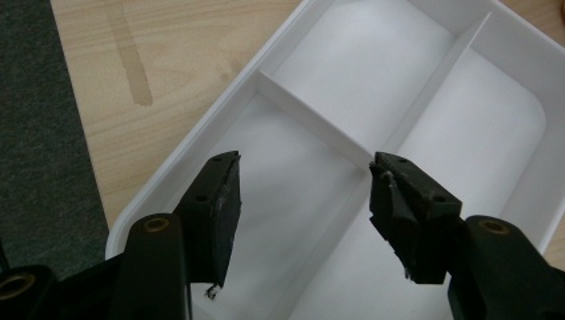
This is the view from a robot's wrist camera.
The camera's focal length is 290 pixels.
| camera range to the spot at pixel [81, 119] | 15.3 centimeters |
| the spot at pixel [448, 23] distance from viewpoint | 18.0 centimeters |
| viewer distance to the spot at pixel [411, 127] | 15.3 centimeters |
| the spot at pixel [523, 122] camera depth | 17.9 centimeters |
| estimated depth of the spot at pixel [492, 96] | 18.0 centimeters |
